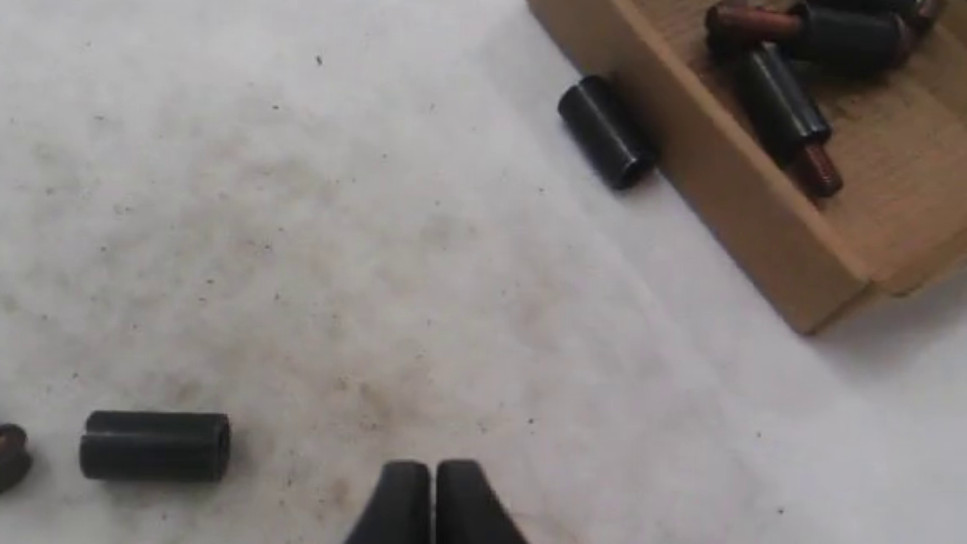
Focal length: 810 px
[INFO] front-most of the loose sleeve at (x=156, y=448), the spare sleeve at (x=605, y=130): loose sleeve
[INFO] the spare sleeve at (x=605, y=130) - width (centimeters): 1.8
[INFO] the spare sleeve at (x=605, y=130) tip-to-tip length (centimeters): 3.6
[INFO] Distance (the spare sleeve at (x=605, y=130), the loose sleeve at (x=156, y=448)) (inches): 6.2
